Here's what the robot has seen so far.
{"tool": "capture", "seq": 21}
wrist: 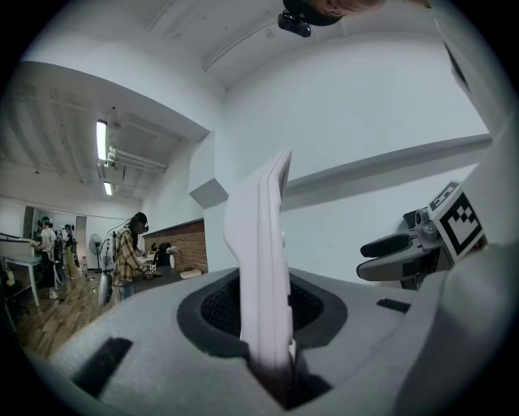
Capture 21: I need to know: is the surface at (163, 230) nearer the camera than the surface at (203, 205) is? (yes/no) no
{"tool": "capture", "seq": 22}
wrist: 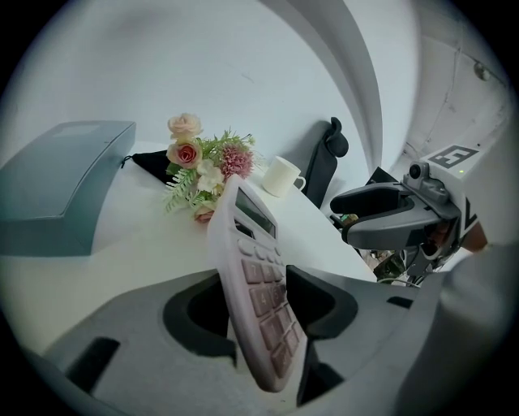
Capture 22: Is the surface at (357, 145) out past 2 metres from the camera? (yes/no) no
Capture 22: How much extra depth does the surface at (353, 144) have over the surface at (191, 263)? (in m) approximately 0.73 metres
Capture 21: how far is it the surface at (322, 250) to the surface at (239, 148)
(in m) approximately 1.02 metres
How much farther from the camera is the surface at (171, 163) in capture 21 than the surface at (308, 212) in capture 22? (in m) 1.80 metres
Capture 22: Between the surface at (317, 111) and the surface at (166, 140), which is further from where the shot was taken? the surface at (317, 111)
